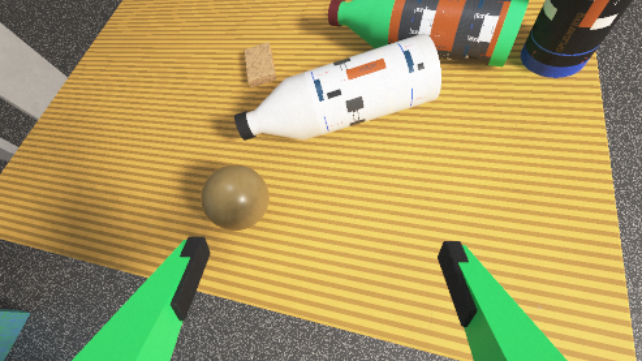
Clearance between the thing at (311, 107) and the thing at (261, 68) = 6 cm
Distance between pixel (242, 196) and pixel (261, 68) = 22 cm
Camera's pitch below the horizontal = 60°
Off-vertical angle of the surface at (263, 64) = 89°
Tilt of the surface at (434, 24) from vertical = 36°
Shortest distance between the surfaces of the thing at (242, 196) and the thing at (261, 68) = 15 cm
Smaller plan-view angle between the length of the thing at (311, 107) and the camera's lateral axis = 13°
